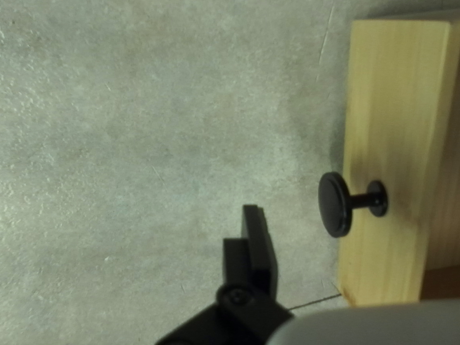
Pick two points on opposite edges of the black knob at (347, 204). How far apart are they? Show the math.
Real size ≈ 3.1 cm
Opposite edges: (318, 204), (388, 204)
Apparent size = 388 − 318 = 70 px
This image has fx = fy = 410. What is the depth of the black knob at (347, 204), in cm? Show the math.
Depth = focal length × real size / apparent size = 410 × 3.1 / 70 = 18.2 cm
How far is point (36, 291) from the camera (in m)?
0.234
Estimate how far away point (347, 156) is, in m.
0.216
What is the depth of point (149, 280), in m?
0.244
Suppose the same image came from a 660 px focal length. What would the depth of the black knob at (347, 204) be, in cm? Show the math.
Depth = focal length × real size / apparent size = 660 × 3.1 / 70 = 29.2 cm
